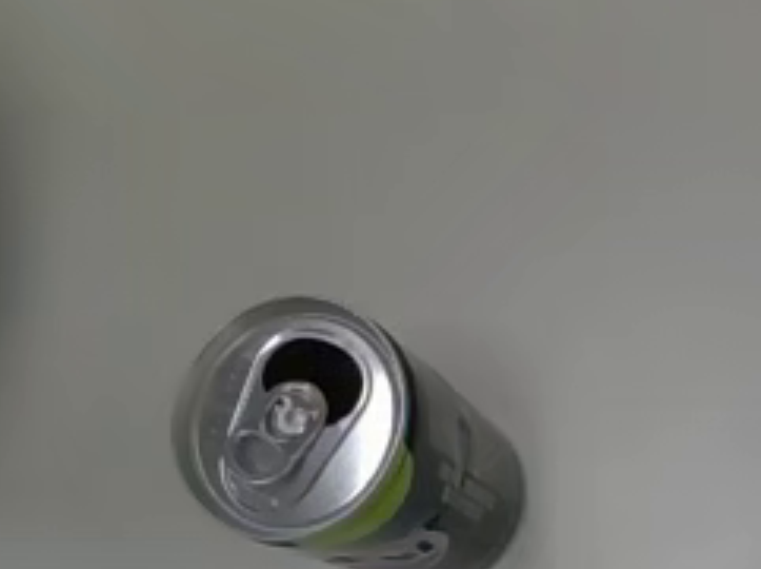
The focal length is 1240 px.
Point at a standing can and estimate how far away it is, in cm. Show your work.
Location: (336, 444)
Endpoints: (317, 558), (390, 336)
Size in pixels = sqrt((390 - 317)^2 + (558 - 336)^2) = 234 px
Physical size: about 4.9 cm
Depth = focal length * physical size / size in pixels = 1240 * 4.9 / 234 = 26.0 cm
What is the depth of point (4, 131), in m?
0.42
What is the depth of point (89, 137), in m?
0.41
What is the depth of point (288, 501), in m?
0.25
